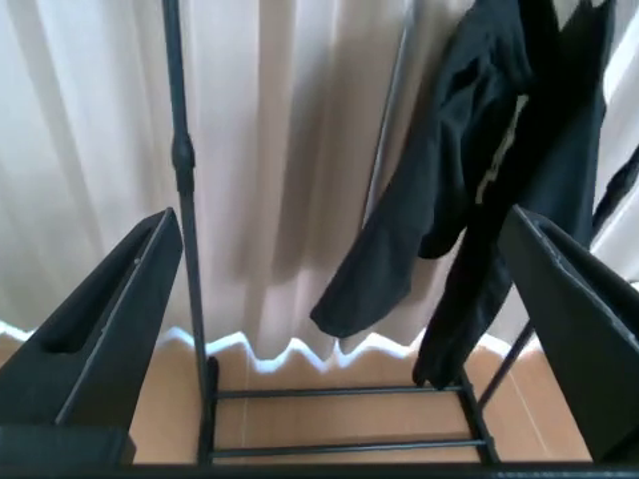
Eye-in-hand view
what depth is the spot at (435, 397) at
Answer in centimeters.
131.2 cm
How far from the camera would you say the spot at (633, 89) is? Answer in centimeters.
77.7 cm
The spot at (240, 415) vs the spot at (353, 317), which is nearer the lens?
the spot at (353, 317)
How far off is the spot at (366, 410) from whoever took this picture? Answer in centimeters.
125.2 cm
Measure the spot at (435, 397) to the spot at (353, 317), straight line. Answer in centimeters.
78.7 cm
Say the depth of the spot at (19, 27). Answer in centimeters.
68.2 cm
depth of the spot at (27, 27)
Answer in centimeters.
68.0 cm
